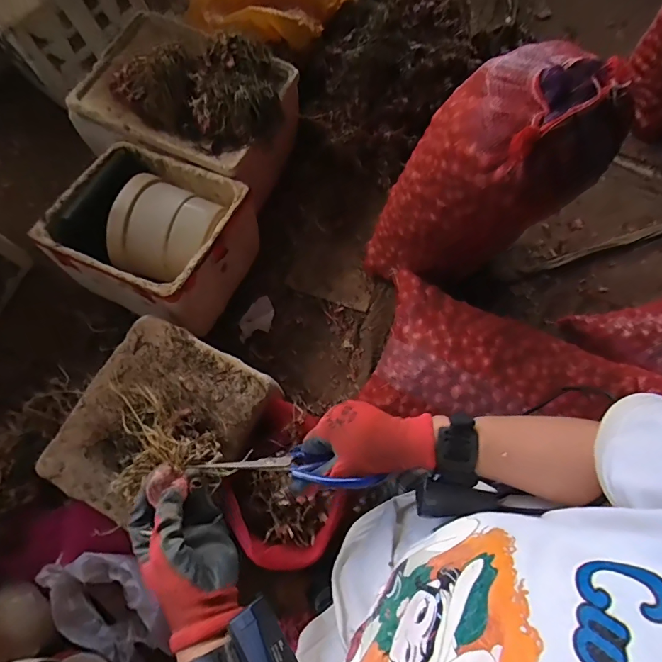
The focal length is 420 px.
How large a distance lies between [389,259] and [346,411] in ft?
3.700

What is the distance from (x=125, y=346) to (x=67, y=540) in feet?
1.835

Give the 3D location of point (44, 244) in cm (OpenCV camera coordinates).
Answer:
(-78.7, -23.6, 116.2)

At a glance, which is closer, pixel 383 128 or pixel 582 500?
pixel 582 500

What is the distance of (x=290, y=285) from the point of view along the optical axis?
1545 mm

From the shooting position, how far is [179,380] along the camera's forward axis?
42.41 inches

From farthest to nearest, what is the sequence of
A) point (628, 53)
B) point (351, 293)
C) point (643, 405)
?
point (628, 53) > point (351, 293) > point (643, 405)

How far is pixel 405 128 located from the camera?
173.5cm

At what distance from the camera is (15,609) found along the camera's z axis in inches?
44.33

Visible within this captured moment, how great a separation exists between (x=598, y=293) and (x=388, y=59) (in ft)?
4.658

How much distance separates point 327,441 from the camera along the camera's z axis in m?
0.426

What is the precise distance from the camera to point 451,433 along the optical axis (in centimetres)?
39.5

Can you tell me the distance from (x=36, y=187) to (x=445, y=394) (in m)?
1.757

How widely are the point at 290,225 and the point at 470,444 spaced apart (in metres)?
1.373

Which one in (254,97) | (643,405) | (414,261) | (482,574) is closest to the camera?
(482,574)

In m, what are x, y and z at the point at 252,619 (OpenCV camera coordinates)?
(-0.061, 0.225, 0.330)

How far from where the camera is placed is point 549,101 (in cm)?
80.6

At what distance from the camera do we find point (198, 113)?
49.28 inches

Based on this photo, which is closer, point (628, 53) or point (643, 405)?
point (643, 405)

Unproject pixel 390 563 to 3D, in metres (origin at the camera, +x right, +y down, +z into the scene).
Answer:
(0.059, 0.232, 0.422)

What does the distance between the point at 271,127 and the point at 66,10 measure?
880mm

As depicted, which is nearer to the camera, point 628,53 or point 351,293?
point 351,293

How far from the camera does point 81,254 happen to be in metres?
1.148
